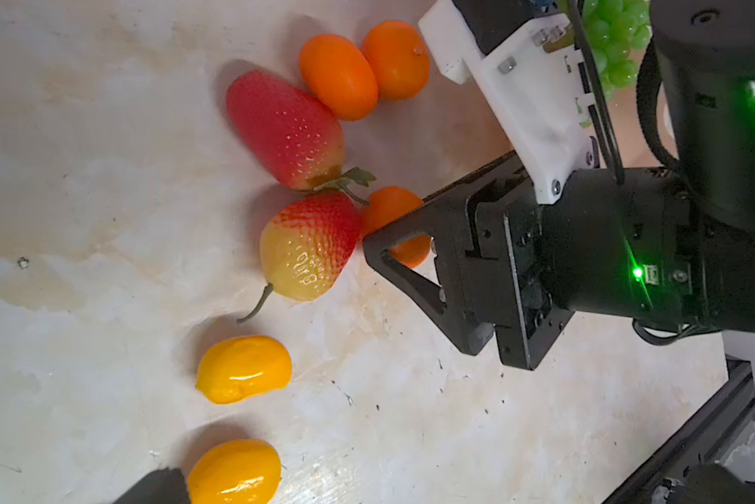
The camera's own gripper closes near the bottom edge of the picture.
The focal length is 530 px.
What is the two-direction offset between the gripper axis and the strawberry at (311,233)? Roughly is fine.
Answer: It's 2 inches to the left and 1 inch down in the gripper's frame.
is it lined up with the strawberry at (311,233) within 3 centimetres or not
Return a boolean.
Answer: false
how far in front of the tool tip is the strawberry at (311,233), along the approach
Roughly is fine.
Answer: About 5 inches, forward only.
